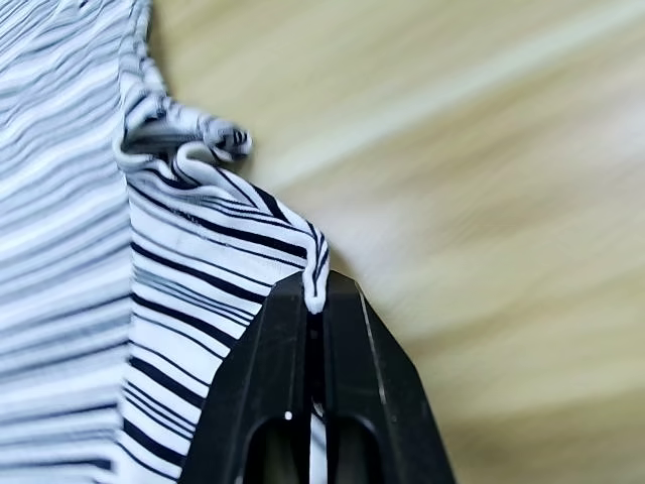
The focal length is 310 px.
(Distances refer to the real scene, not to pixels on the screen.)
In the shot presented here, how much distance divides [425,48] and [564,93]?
4.8 centimetres

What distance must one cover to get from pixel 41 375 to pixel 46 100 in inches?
5.95

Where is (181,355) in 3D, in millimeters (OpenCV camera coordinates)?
(-53, 36, 115)

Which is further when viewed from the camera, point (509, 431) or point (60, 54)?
point (60, 54)

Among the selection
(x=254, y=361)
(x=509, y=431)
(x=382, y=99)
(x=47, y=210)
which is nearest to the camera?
(x=254, y=361)

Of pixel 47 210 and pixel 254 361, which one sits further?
pixel 47 210

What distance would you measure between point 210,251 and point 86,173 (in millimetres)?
85

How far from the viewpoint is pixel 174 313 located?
119 millimetres

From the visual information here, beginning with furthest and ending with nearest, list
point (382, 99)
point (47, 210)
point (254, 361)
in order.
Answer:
point (47, 210)
point (382, 99)
point (254, 361)

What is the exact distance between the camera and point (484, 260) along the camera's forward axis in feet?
0.306

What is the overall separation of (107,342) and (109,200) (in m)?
0.062

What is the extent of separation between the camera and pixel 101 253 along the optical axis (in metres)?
0.137

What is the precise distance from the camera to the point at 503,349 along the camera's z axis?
0.288ft

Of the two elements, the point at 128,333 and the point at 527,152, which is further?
the point at 128,333

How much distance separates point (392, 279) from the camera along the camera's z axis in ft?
0.330

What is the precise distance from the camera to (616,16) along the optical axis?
0.301 feet

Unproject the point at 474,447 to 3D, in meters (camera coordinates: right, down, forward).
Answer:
(0.043, 0.053, 0.086)

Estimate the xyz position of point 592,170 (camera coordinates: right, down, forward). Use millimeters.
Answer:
(78, -26, 88)

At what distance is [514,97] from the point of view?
9.8 centimetres

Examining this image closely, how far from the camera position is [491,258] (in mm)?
93

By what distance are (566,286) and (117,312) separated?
16.3 centimetres

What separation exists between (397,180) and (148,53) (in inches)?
5.82

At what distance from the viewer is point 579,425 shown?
7.9 cm
